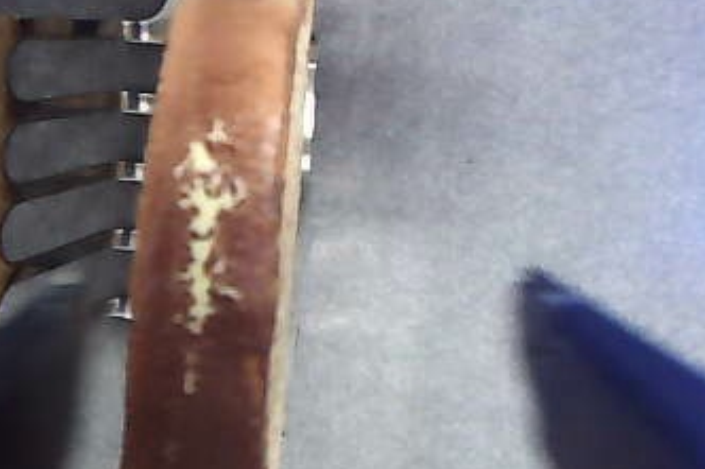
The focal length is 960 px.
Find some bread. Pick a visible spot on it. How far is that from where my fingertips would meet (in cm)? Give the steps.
Where the fingertips would meet: pixel (304, 304), depth ≈ 13.3 cm
Bread: pixel (211, 276), depth ≈ 11.1 cm
Ahead = object depth - fingertip depth = 11.1 - 13.3 = -2.2 cm
Right of the fingertips ≈ -1.1 cm
Down from the fingertips ≈ -0.7 cm
Total distance = √(ahead² + right² + down²) = √((-2.2)² + (-1.1)² + (-0.7)²) = 2.6 cm
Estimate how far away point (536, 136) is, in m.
0.243
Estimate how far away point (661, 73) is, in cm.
23.6
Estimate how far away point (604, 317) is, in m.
0.115
